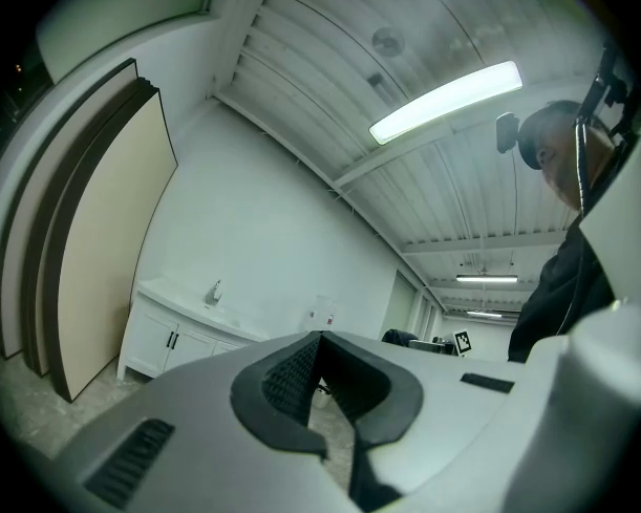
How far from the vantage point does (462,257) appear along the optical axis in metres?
2.578

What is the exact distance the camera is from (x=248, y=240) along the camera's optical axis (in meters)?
1.612

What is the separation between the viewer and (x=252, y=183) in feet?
5.420

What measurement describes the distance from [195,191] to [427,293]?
18.657 ft

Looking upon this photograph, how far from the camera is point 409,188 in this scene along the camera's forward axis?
6.134ft

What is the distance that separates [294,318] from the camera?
6.124 feet

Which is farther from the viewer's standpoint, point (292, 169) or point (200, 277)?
point (292, 169)

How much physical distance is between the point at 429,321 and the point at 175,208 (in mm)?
6323

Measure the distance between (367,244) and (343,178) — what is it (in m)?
1.249

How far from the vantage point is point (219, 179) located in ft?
4.735

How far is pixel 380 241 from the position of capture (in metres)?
2.967

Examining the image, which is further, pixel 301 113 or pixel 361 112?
pixel 301 113

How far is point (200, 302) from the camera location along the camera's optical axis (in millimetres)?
1226

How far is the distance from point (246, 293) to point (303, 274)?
2.376ft

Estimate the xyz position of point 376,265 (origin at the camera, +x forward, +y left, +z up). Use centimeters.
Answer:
(285.3, -102.8, -17.7)

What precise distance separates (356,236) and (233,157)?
207.3 cm

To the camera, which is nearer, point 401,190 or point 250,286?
point 250,286

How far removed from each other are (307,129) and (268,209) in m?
1.127

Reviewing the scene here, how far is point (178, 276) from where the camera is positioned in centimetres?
120.2

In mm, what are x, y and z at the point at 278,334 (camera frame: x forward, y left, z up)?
(1738, 492, -915)

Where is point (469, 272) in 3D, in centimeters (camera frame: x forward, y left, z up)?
(284.2, -339.2, -37.4)
